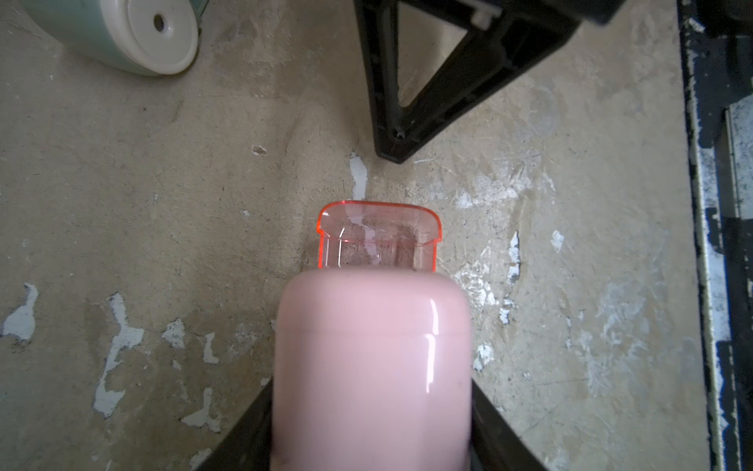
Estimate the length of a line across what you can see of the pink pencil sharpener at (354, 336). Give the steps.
Actual size: about 5.1 cm
Edges: (276, 335), (470, 338)
Size in pixels = sqrt((470 - 276)^2 + (338 - 335)^2) = 194 px
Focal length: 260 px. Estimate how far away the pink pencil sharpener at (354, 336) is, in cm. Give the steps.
Depth = focal length * actual size / size in pixels = 260 * 5.1 / 194 = 6.8 cm
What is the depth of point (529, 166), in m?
0.153
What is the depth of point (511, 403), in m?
0.135
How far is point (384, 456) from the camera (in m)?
0.060
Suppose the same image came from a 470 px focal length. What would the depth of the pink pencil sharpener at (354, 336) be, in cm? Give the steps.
Depth = focal length * actual size / size in pixels = 470 * 5.1 / 194 = 12.4 cm
